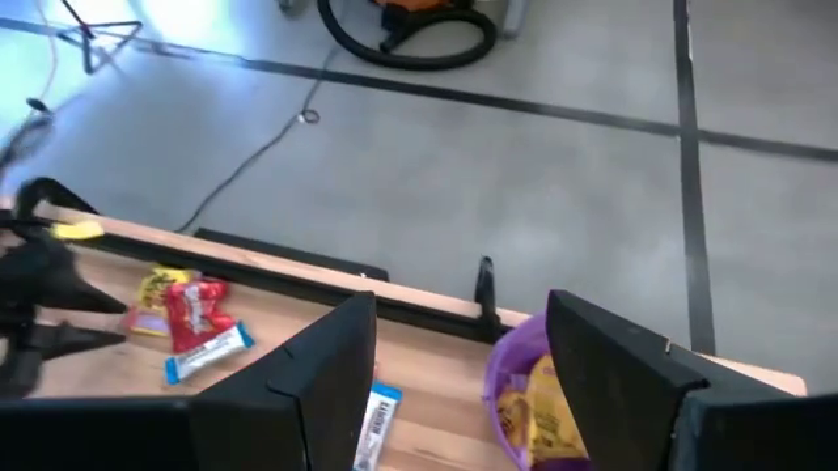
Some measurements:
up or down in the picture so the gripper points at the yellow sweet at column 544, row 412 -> down
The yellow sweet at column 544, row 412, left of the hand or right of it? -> right
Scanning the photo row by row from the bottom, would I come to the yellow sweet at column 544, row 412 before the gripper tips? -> yes
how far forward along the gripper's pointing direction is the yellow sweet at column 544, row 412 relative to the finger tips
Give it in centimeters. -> 21.7
